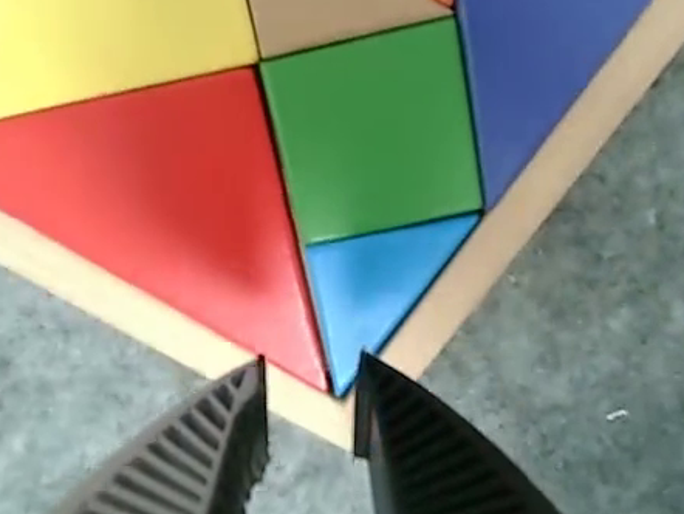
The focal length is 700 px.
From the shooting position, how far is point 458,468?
9.5 cm

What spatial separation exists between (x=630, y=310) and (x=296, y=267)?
0.07m

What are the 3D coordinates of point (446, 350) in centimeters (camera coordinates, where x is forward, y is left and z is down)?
(15.6, -2.4, 2.1)

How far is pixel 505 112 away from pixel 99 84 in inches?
2.98

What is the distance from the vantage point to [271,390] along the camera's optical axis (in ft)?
0.49

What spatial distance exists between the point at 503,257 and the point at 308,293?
4.1 cm

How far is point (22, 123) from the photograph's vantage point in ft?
0.44

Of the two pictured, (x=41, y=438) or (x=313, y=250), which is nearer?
(x=313, y=250)

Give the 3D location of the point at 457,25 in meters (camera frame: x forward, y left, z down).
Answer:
(0.126, -0.021, -0.042)

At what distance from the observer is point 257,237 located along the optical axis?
0.457ft

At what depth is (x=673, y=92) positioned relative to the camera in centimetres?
13.6

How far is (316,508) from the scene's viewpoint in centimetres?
17.2

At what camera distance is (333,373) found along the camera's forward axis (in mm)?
150

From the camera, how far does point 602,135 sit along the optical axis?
0.447ft

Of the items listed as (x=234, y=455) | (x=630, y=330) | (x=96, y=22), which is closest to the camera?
(x=234, y=455)

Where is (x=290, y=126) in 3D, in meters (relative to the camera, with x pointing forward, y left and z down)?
(0.132, 0.010, -0.025)

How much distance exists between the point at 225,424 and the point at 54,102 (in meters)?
0.07

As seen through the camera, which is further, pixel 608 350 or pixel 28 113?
pixel 608 350

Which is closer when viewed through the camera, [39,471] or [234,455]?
[234,455]

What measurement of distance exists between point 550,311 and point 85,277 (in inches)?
3.88

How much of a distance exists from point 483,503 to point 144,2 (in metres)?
0.10

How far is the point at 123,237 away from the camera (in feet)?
0.46

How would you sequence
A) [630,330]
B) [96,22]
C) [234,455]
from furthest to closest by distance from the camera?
[630,330] → [96,22] → [234,455]
